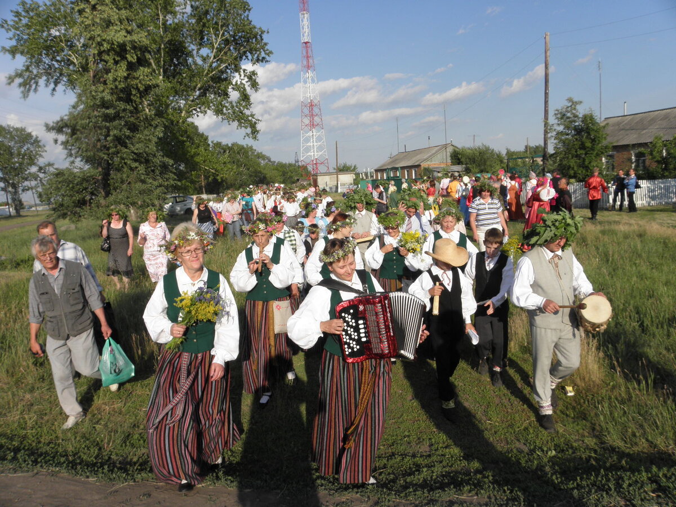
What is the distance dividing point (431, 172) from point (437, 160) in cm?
1944

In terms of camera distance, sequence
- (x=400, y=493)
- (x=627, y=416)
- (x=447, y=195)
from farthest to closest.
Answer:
(x=447, y=195), (x=627, y=416), (x=400, y=493)

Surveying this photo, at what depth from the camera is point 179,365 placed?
12.7ft

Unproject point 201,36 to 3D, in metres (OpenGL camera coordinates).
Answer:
(-7.61, 12.07, -25.80)

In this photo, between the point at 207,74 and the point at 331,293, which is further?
the point at 207,74

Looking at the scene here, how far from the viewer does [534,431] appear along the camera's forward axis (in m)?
4.63

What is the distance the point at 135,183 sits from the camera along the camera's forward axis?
19031mm

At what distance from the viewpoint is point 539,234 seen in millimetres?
4402

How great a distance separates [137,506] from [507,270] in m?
4.24

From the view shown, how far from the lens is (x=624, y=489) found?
3.39 meters

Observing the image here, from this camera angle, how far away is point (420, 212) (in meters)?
8.60

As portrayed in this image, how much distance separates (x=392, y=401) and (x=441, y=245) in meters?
2.03

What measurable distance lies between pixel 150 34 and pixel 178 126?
15.6ft

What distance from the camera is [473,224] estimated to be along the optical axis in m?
9.10

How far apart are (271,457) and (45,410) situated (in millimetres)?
2940

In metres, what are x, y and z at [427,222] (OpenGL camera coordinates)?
(1.68, 0.57, -8.64)

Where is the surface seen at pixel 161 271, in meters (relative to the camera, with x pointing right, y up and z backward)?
(-3.55, -0.36, -9.33)

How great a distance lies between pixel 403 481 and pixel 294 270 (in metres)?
2.61

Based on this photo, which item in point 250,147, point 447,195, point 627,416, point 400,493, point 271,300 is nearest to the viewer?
point 400,493

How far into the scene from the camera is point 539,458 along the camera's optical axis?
13.6 ft

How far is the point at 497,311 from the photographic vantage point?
5.59 m

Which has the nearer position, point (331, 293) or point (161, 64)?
point (331, 293)

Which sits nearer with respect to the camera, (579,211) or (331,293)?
(331,293)
